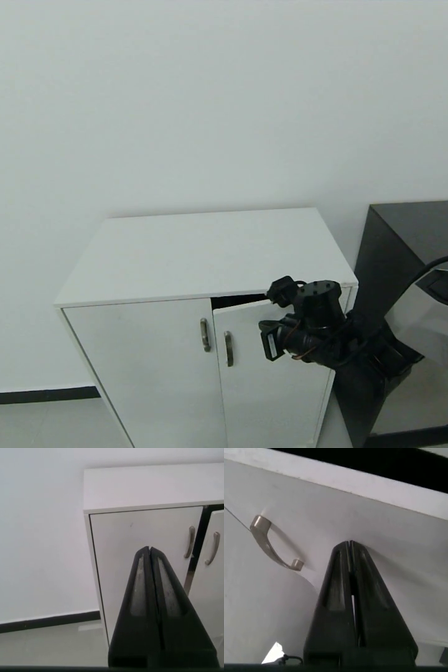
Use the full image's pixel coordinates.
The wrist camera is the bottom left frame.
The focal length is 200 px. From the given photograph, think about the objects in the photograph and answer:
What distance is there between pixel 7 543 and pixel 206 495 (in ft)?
2.40

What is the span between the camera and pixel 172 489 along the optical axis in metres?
0.50

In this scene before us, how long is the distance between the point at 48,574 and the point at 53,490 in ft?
1.28

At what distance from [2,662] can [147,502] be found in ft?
3.45

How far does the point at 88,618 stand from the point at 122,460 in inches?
33.10

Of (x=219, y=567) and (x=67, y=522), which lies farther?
(x=67, y=522)

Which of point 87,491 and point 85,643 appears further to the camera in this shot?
point 85,643

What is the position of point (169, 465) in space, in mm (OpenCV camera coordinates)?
(194, -323, 678)

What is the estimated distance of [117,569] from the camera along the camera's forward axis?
0.54 metres

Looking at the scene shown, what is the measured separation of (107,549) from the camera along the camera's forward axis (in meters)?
0.50

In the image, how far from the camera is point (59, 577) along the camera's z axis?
97.0 cm

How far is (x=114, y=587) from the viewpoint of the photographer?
0.58m

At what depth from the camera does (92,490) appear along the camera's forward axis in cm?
51.3

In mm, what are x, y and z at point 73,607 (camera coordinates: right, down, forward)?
(-205, 252, 1111)

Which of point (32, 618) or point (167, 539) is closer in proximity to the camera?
point (167, 539)

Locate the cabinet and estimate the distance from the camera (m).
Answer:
[140, 522], 0.463 m

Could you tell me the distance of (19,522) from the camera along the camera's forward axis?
0.78m

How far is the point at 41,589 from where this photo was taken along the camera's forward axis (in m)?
1.01
